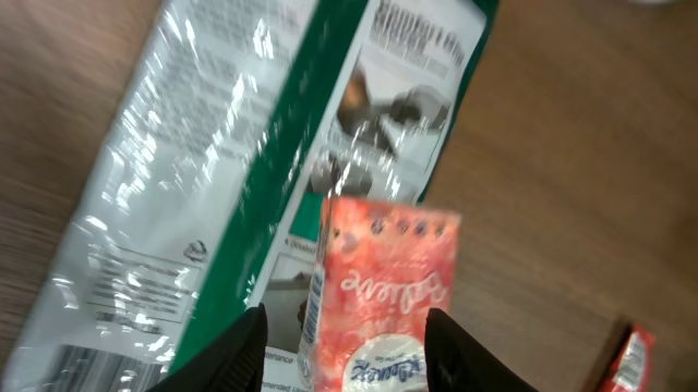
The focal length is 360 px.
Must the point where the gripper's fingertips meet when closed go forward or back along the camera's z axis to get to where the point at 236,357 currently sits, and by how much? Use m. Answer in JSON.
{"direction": "back", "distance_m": 0.024}

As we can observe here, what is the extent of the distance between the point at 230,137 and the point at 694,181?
0.999 ft

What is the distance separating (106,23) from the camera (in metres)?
0.14

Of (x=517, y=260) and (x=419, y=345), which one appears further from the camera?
(x=517, y=260)

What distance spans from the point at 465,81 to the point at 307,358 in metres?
0.15

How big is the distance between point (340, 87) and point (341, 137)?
2.1 centimetres

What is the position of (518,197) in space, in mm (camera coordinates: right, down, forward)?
(97, 1, 197)

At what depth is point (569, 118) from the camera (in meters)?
0.21

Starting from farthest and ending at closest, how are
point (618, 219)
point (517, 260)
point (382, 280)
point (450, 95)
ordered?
point (618, 219)
point (517, 260)
point (450, 95)
point (382, 280)

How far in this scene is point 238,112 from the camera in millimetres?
139

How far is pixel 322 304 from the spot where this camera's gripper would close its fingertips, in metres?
0.03

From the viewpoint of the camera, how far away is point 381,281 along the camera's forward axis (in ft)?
0.42

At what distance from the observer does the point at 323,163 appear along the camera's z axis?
0.489ft

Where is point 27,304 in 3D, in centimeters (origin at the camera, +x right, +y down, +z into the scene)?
(-11.9, 4.1, 13.1)

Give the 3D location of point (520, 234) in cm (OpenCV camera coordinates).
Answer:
(9.9, 2.2, 19.8)

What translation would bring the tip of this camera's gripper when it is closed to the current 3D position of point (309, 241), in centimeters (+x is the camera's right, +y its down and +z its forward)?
(-1.5, -1.6, 5.3)

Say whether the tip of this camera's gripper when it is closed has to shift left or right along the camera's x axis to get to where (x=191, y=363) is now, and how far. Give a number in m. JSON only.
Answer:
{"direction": "left", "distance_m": 0.028}

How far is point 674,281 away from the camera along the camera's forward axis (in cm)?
23.8

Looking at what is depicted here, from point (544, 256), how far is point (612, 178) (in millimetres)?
71

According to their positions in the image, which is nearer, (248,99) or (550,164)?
(248,99)

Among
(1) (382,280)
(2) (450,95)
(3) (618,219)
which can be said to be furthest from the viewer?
(3) (618,219)

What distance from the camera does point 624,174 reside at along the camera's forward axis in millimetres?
222

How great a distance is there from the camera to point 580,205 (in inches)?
8.31

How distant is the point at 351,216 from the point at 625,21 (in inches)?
9.03

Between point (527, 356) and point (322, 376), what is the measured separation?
0.457 feet

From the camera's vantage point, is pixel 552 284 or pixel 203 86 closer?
pixel 203 86

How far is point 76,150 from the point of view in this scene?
0.440 ft
